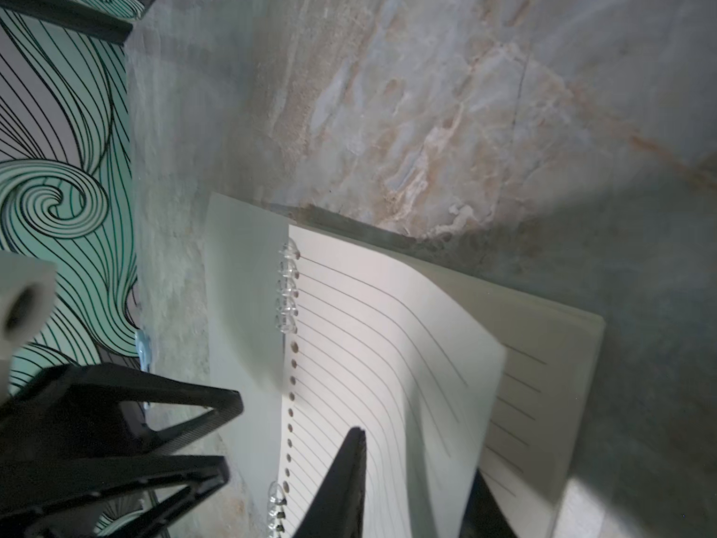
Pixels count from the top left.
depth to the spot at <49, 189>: 55.6 cm
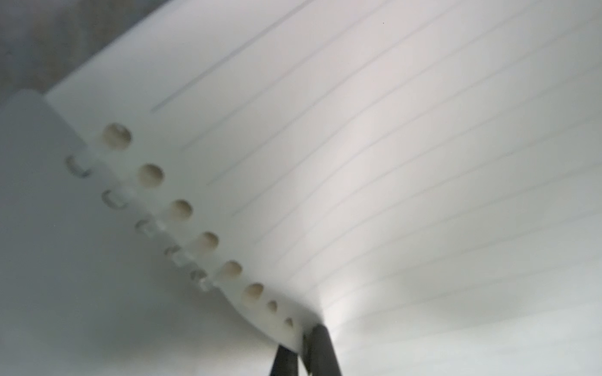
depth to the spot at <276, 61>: 6.4 cm
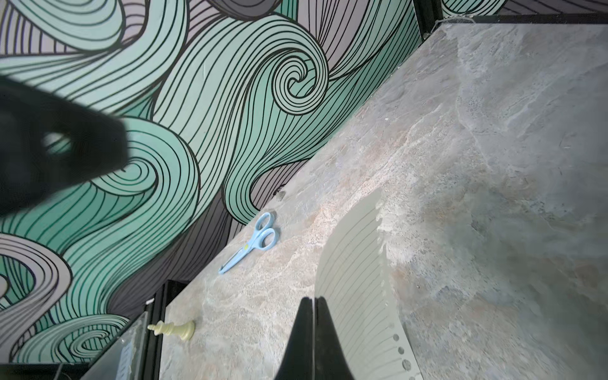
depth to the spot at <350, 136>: 36.4 cm
